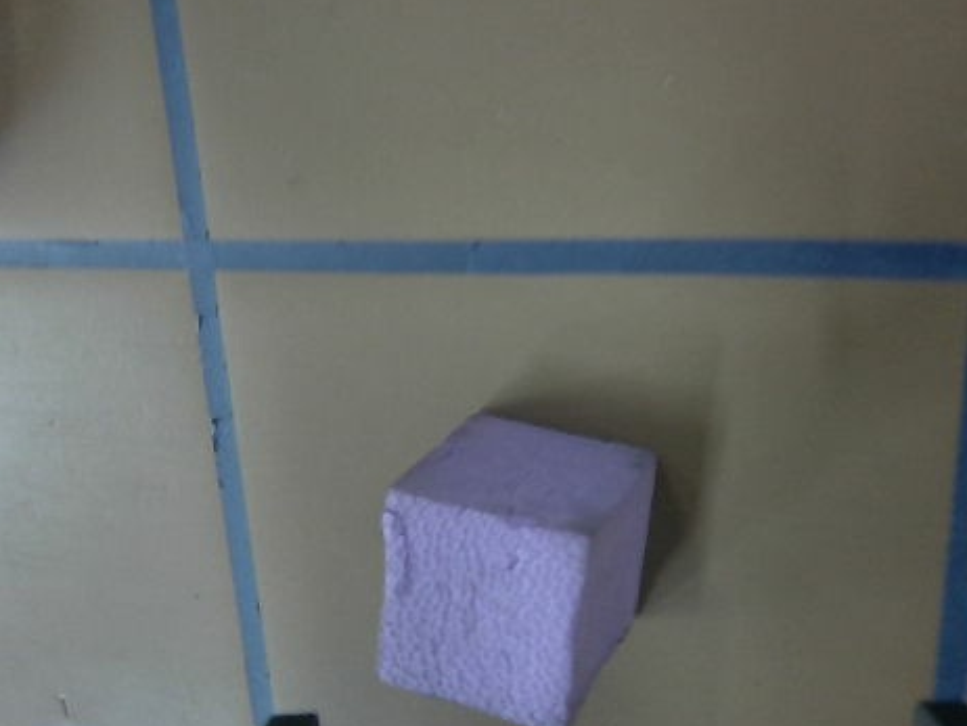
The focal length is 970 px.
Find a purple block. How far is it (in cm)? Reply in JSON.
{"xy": [518, 526], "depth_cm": 22.6}
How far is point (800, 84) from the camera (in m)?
0.241
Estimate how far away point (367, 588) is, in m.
0.333
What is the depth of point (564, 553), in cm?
22.3
